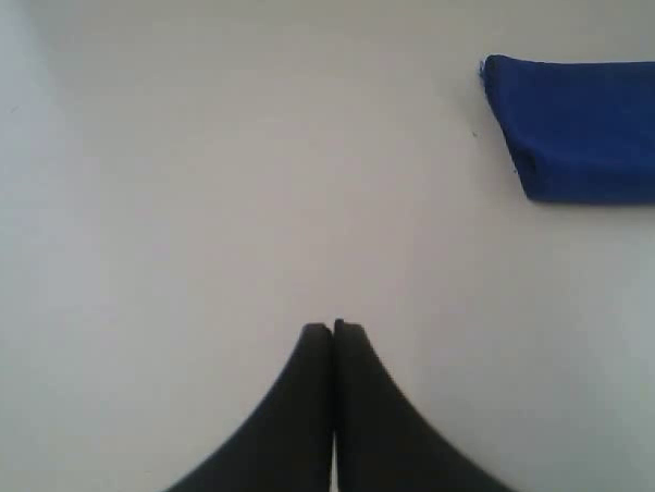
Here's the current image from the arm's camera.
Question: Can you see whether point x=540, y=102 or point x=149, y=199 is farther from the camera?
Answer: point x=540, y=102

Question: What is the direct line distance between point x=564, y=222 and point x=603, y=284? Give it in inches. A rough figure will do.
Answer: 2

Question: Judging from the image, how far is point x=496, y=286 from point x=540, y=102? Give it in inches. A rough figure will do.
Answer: 7

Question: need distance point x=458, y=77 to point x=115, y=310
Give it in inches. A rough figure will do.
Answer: 13

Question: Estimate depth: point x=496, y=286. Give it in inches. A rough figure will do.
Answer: 11

